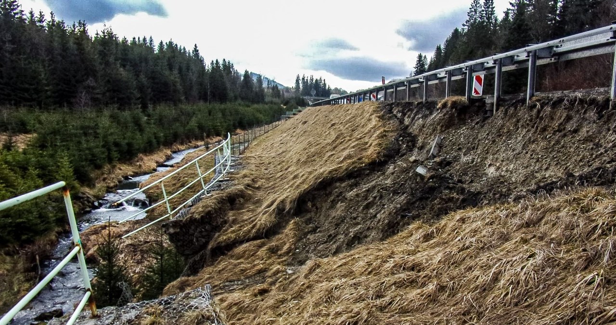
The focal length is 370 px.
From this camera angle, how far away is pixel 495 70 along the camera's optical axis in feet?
22.1

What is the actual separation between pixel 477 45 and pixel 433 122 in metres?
45.2

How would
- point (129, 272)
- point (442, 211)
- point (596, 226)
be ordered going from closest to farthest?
1. point (596, 226)
2. point (442, 211)
3. point (129, 272)

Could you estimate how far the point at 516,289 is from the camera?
9.10ft

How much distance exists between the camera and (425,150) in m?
6.98

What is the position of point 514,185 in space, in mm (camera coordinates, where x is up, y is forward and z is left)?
(-294, 4660, -2594)

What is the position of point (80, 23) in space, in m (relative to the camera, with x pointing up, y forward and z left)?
(27.05, 72.19, 44.40)

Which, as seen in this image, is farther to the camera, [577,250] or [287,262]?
[287,262]

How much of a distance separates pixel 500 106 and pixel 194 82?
8027cm

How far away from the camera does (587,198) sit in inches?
133

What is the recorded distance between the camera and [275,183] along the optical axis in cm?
987

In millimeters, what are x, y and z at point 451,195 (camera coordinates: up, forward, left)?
(-463, 5199, -2016)

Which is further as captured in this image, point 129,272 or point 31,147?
point 31,147

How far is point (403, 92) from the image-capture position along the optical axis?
20.1 meters

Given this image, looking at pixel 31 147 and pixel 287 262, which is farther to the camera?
pixel 31 147

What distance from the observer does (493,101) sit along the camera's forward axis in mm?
6371

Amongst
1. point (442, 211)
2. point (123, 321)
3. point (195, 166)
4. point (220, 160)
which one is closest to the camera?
point (123, 321)

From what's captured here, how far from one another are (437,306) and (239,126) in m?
57.5

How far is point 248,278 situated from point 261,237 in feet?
4.25

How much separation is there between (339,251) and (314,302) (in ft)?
5.09

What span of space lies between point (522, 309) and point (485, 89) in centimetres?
1581

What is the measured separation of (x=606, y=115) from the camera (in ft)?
14.1

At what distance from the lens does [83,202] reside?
19047 mm
